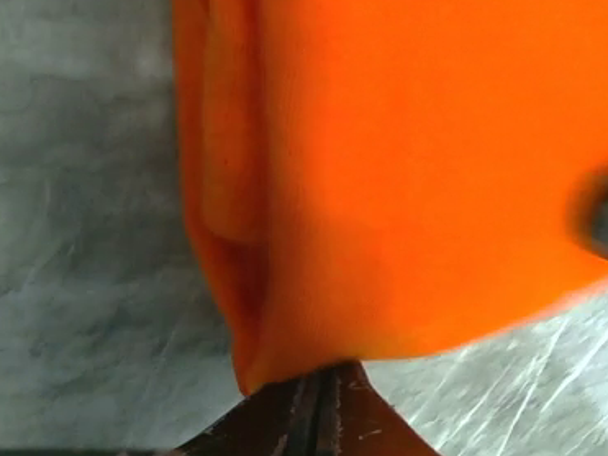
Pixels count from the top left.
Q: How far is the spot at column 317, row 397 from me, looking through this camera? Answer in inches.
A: 4.0 inches
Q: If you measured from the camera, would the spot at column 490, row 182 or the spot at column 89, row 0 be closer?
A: the spot at column 89, row 0
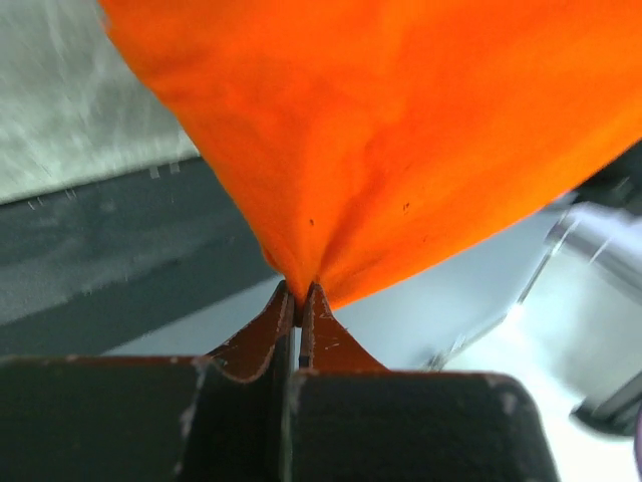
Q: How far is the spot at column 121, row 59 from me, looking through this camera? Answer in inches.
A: 6.8 inches
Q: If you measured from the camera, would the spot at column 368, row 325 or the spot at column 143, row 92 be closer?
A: the spot at column 143, row 92
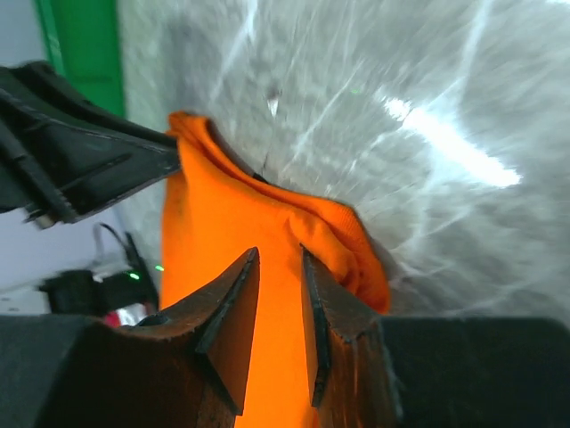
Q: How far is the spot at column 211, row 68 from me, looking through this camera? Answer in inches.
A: 8.4 inches
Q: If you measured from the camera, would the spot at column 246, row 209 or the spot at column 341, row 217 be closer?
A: the spot at column 341, row 217
